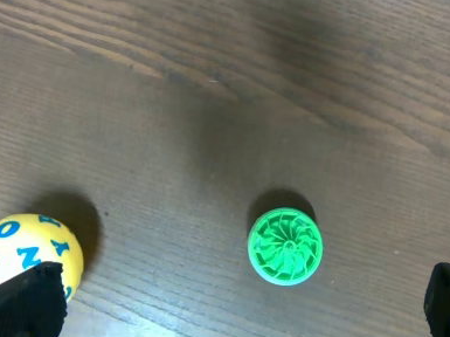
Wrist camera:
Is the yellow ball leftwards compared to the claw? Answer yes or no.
yes
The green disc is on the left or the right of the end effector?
Right.
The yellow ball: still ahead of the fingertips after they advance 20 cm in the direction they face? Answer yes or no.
no
